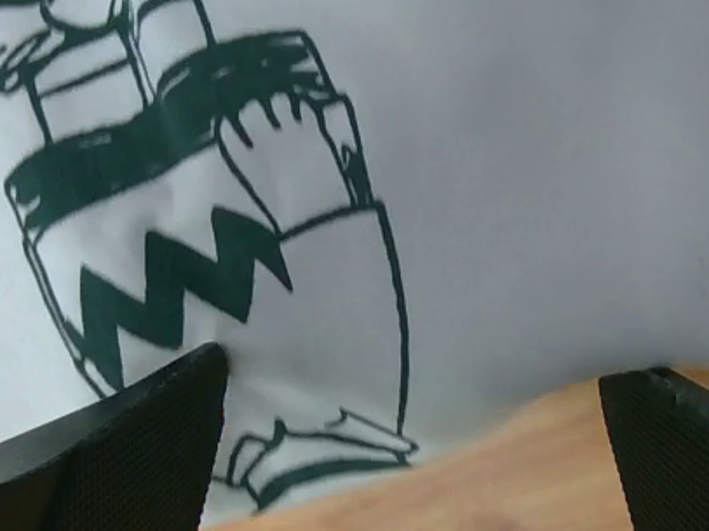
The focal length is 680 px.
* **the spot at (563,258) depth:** 5.1 in.
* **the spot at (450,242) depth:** 5.2 in.
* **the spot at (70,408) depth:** 6.4 in.
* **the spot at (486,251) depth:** 5.2 in.
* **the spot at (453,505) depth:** 6.8 in.
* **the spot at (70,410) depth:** 6.4 in.
